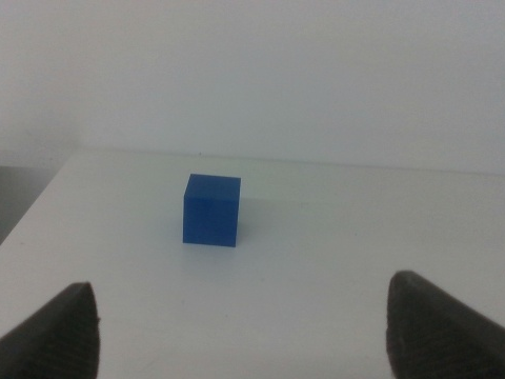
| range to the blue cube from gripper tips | 0.323 meters |
